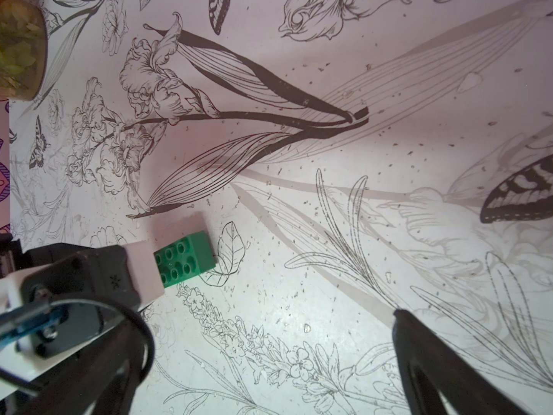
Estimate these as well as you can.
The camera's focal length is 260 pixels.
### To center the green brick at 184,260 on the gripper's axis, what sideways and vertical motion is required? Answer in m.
The in-plane displacement from the gripper axis to the green brick at 184,260 amounts to 0.073 m left and 0.066 m down.

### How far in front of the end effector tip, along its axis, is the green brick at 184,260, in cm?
Counting only the direction the gripper points, the green brick at 184,260 is ahead of the jaw tips by 10.3 cm.

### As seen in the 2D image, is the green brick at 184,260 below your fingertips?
No.

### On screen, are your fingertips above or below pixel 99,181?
The fingertips appear below pixel 99,181 in the camera image.

